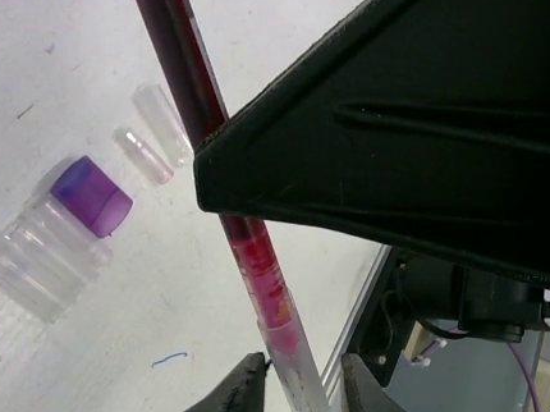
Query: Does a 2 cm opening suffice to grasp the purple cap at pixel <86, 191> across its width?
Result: no
